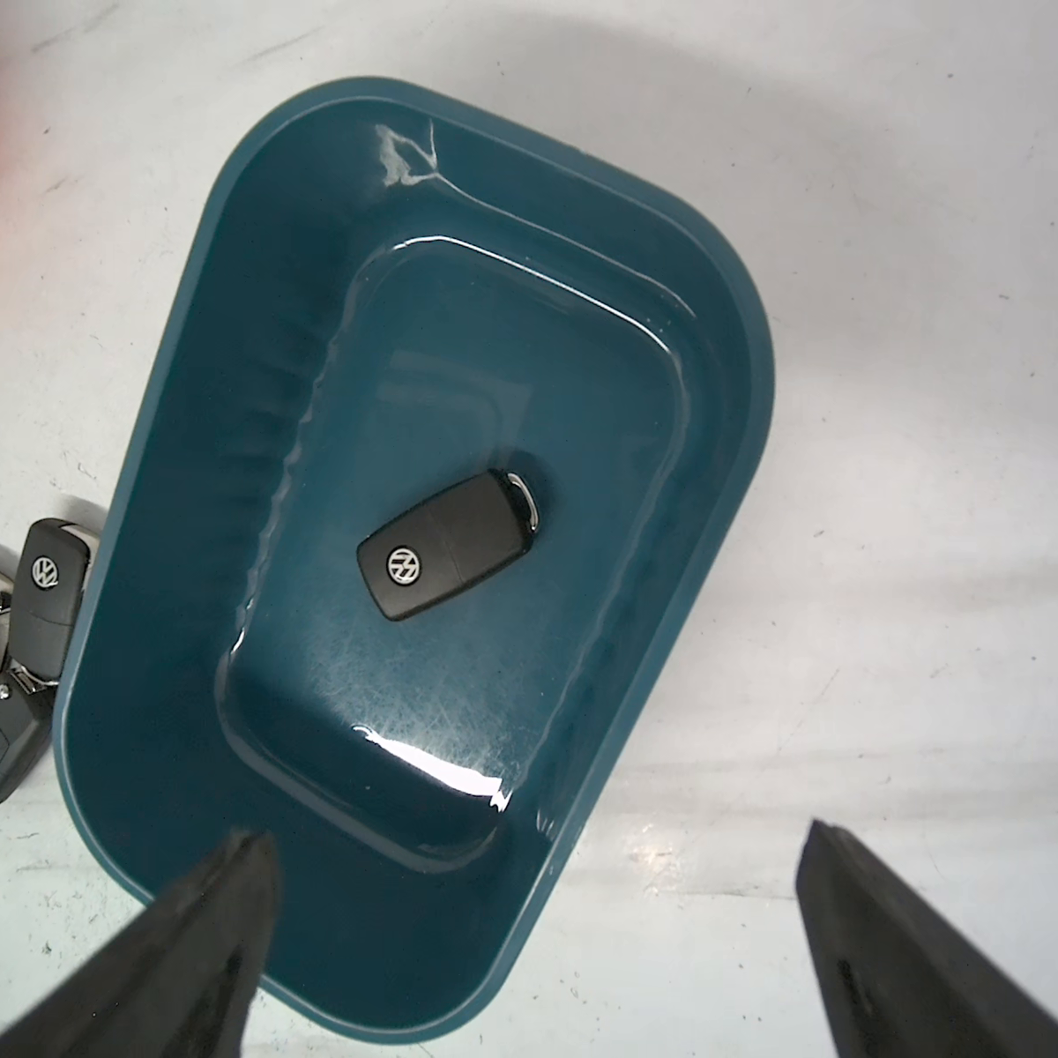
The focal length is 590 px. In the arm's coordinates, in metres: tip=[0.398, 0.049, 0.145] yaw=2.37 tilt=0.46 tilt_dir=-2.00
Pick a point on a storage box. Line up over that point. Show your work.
Storage box: pixel (147, 596)
Where the gripper would land: (588, 662)
Gap right in the picture ≈ -0.150 m
Gap up in the picture ≈ 0.024 m
Picture right, in the arm's axes = (cos(yaw), sin(yaw)) = (cos(2.37), sin(2.37)) = (-0.717, 0.697)
Picture up, in the arm's axes = (-sin(yaw), cos(yaw)) = (-0.697, -0.717)
Move = gap right × picture right + gap up × picture up = -0.150 × (-0.717, 0.697) + 0.024 × (-0.697, -0.717) = (0.091, -0.122) m
Target = tip + move = (0.398, 0.049) + (0.091, -0.122) = (0.489, -0.073) m
Distance to move = √(0.091² + (-0.122)²) = 0.152 m
Lined up to begin with (within 0.02 m)? 0.152 ≥ 0.02, so no
